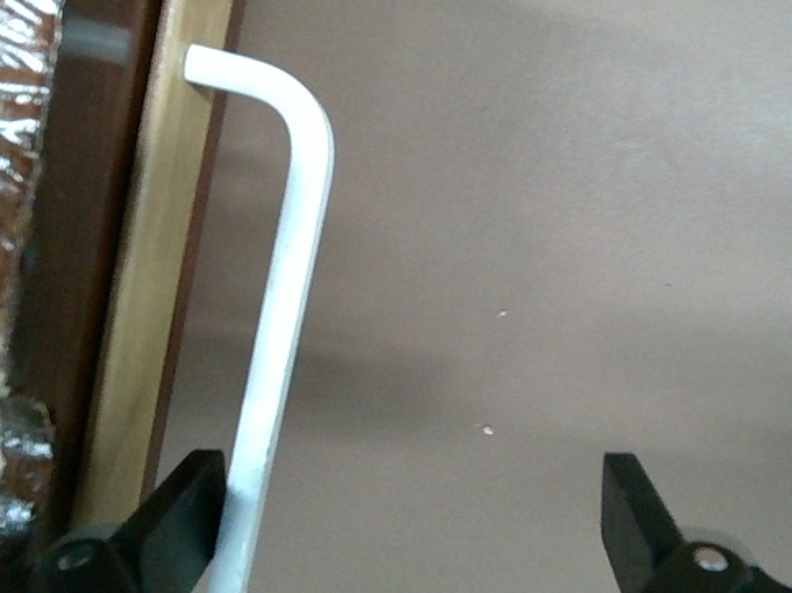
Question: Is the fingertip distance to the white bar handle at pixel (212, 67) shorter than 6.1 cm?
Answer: no

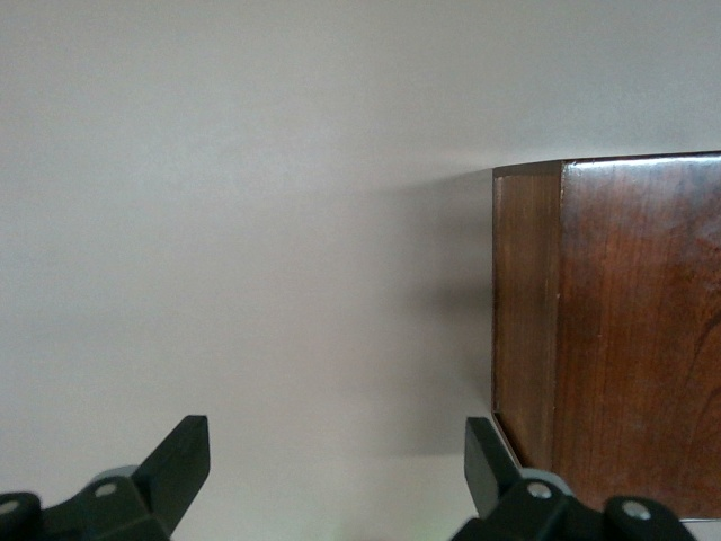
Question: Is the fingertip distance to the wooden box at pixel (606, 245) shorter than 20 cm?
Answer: no

